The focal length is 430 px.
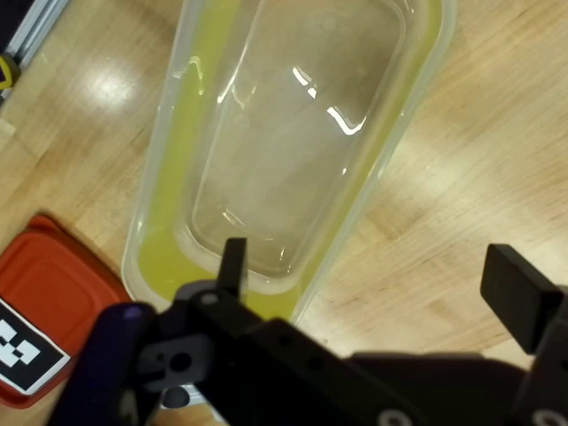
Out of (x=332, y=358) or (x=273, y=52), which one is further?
(x=273, y=52)

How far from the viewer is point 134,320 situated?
104mm

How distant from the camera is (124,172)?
321mm

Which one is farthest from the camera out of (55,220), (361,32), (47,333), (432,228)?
(47,333)

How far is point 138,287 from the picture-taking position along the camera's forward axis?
27.1cm

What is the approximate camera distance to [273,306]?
1.084 ft

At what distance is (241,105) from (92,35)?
108 mm

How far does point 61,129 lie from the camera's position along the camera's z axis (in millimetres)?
320

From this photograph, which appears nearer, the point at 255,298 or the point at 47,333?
the point at 255,298

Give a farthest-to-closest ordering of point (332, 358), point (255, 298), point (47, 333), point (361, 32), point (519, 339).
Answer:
point (47, 333) → point (255, 298) → point (361, 32) → point (519, 339) → point (332, 358)

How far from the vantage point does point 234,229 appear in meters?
0.32

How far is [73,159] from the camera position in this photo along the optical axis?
0.33m

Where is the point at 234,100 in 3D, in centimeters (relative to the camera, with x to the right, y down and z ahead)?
(-3.2, -7.1, 27.7)

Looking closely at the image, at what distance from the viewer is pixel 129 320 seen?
104 mm

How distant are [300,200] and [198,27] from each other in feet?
0.43

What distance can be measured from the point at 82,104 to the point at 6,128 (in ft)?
0.24

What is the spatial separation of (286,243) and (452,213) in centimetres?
11.3

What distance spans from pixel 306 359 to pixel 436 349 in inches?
10.25

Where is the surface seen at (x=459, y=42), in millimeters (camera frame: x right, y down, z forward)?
(94, -91, 232)

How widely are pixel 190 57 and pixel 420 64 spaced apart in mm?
125

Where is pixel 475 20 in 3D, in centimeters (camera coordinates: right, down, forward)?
(10.0, -10.1, 22.6)

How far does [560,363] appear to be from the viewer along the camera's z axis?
0.09 metres

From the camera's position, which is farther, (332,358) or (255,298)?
(255,298)
